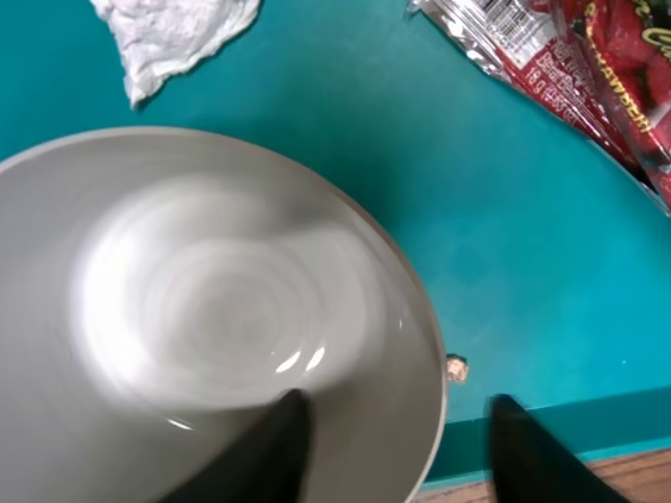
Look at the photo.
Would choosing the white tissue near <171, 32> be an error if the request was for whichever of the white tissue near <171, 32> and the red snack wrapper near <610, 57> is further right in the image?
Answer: Yes.
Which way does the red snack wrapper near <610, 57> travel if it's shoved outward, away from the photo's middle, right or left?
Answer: Right.
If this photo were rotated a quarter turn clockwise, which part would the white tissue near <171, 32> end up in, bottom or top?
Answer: Top.
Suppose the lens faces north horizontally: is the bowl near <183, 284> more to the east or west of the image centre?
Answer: West.
